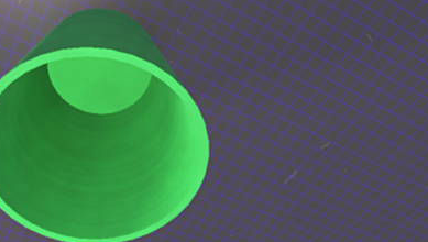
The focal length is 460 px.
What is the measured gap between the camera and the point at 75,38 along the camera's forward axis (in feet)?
0.537

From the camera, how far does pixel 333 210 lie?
333 millimetres

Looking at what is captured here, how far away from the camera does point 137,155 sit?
22.8cm

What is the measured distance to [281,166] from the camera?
1.005 feet

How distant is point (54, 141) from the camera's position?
22.4 centimetres
